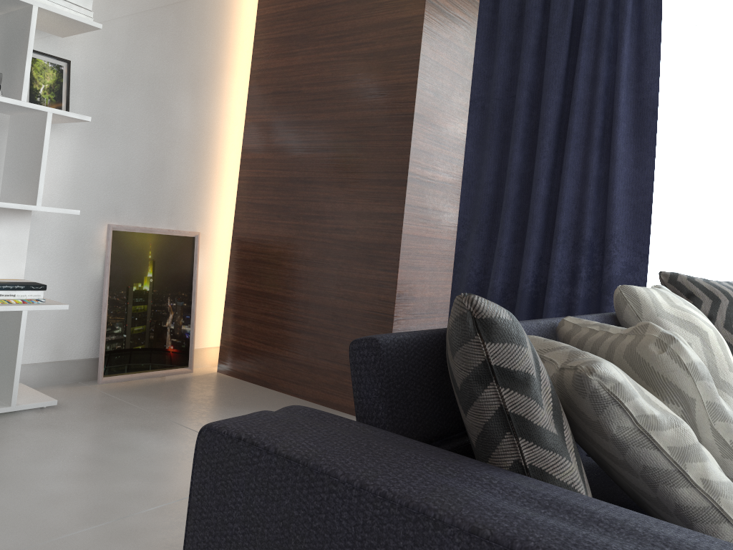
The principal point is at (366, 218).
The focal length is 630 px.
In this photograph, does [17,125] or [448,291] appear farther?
[448,291]

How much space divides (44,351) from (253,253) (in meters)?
1.00

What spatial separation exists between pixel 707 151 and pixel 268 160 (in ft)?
7.94

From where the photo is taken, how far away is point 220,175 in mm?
3305

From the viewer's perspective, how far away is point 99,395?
258 centimetres

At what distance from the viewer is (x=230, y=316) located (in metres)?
3.19

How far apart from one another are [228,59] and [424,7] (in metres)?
1.17

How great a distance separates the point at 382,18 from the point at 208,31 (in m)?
0.97

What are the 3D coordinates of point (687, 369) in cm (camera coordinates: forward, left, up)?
(105, -53, -25)

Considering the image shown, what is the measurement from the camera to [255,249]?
10.3 feet

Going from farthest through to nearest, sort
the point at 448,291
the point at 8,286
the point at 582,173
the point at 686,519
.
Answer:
1. the point at 582,173
2. the point at 448,291
3. the point at 8,286
4. the point at 686,519

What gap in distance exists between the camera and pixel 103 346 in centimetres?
277

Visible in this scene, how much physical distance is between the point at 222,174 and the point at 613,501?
102 inches

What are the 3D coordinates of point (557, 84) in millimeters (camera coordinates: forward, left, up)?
(3934, -1192, 836)

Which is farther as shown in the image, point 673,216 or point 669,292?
point 673,216

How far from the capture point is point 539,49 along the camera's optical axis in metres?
4.10

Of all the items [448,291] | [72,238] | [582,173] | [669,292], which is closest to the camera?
[669,292]

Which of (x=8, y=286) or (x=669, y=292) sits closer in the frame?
(x=669, y=292)

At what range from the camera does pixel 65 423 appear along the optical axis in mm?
2204

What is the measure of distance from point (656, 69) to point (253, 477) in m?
3.60

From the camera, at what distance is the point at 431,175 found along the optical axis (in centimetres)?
277

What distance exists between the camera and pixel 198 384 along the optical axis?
2.92 metres

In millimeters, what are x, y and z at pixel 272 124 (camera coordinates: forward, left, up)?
(3132, 466, 467)
